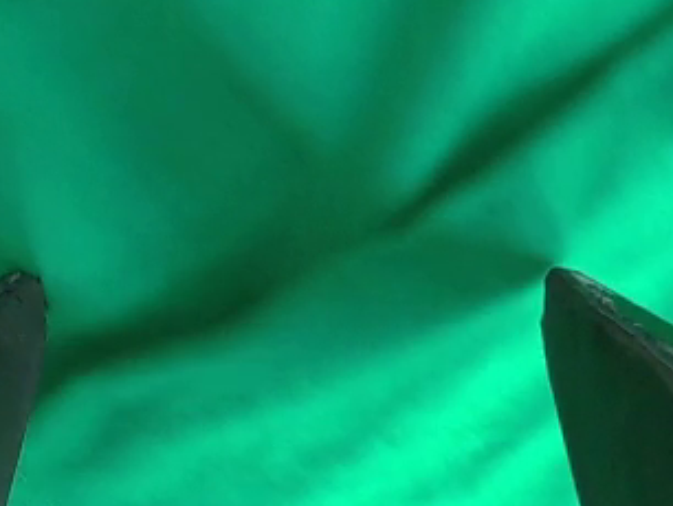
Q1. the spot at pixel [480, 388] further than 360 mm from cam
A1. no

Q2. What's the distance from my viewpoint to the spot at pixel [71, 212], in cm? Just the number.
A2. 14.2

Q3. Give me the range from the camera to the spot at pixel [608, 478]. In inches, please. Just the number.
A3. 4.8

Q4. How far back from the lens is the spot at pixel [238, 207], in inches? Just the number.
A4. 5.9

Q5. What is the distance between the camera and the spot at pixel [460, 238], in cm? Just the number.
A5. 16.0

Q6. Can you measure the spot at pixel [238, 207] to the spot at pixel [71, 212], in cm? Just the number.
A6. 2.8

